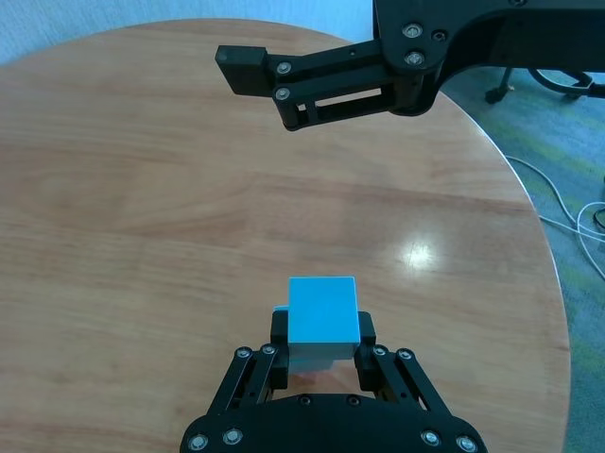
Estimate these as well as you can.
At what distance from the camera does the top blue block at pixel (321, 311) appear? Give it in m.
=> 0.159 m.
Estimate how far the spot at pixel (484, 29) lies from the spot at pixel (418, 231) in the physical scene. Give it in m.
=> 0.192 m.
I want the one farther from the camera, the spot at pixel (161, 16) or the spot at pixel (356, 280).
=> The spot at pixel (161, 16).
Is the spot at pixel (29, 341) nearer to the point the photo was taken from than the spot at pixel (484, 29)?
=> No.
